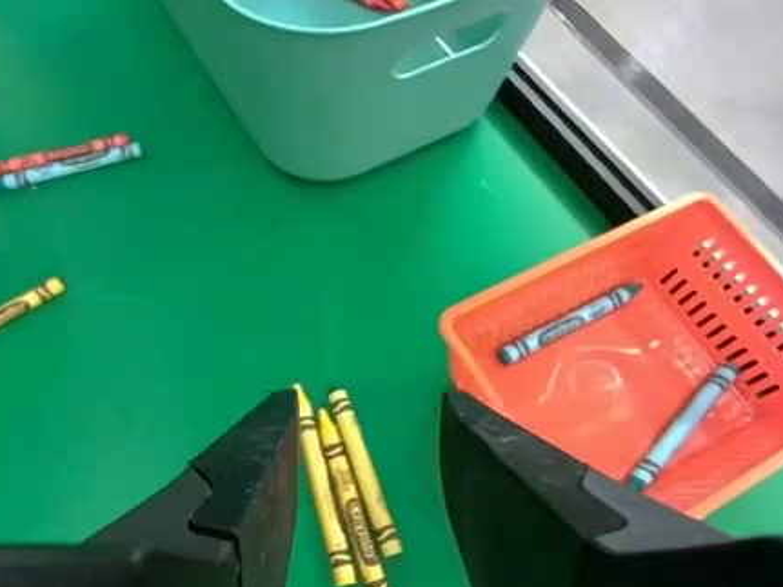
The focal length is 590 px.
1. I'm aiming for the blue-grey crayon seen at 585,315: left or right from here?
Confirmed: right.
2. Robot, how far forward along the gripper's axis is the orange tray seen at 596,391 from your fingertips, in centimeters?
Looks like 16.1 centimeters.
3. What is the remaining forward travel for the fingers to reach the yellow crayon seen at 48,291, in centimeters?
Roughly 19.3 centimeters ahead of the tips.
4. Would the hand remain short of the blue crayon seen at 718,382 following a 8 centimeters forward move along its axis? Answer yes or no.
yes
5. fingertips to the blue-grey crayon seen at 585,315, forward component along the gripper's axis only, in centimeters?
The blue-grey crayon seen at 585,315 is 18.5 centimeters ahead.
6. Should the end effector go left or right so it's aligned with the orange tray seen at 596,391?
The answer is right.
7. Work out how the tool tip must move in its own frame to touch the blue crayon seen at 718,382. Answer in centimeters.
It's 17.8 centimeters right, 7.0 centimeters down and 15.8 centimeters forward in the gripper's frame.
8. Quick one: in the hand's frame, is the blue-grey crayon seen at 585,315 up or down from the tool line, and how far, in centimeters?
Go 4.6 centimeters down.
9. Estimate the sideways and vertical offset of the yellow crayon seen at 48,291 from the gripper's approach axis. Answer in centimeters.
Shift 15.3 centimeters left and 3.6 centimeters down.
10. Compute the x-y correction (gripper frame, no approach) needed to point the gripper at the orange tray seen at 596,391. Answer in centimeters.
Shift 12.2 centimeters right and 7.7 centimeters down.
